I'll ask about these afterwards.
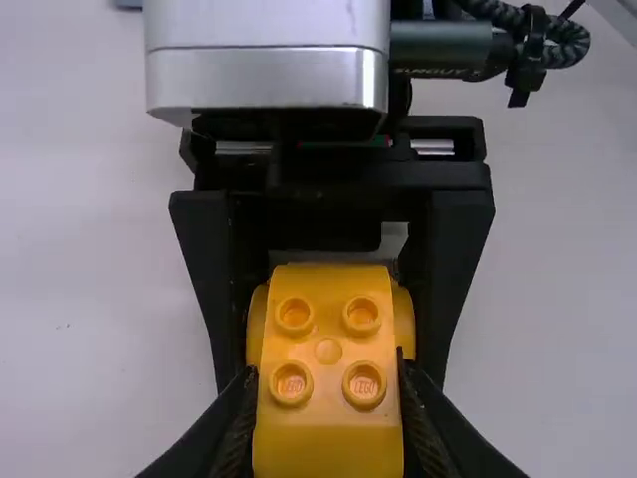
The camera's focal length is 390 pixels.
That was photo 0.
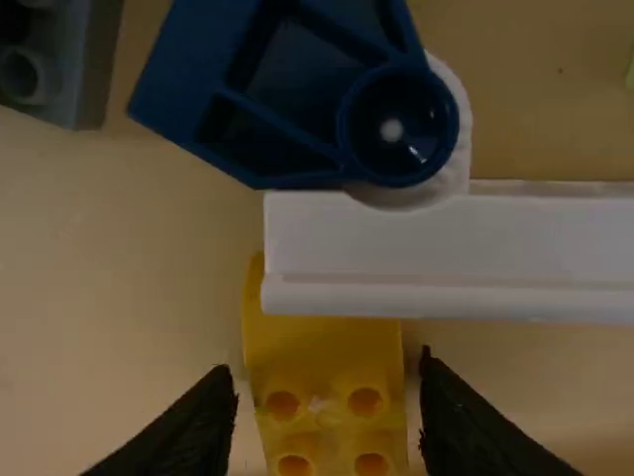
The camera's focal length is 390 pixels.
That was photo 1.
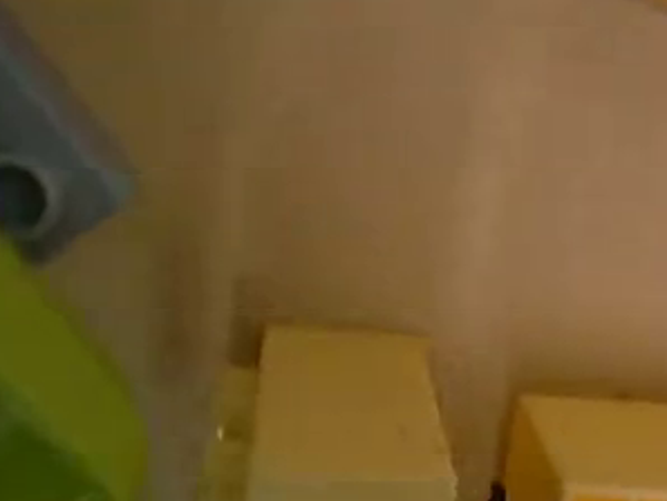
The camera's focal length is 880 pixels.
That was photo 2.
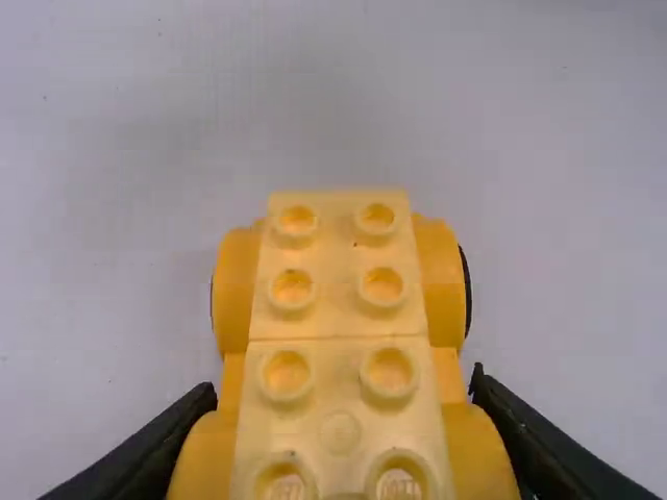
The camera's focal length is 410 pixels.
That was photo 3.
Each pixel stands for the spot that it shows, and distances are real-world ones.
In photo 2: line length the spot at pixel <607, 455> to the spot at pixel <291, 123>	51 mm
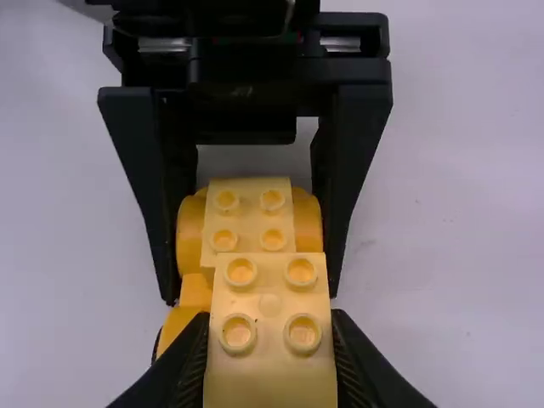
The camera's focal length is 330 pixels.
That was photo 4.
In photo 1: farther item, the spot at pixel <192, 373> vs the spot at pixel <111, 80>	the spot at pixel <192, 373>
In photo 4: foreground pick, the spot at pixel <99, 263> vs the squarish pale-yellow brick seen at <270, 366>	the squarish pale-yellow brick seen at <270, 366>
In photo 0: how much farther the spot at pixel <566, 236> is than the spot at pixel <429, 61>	106 mm
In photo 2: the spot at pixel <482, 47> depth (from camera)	99 mm
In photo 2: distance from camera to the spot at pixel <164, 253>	106 mm
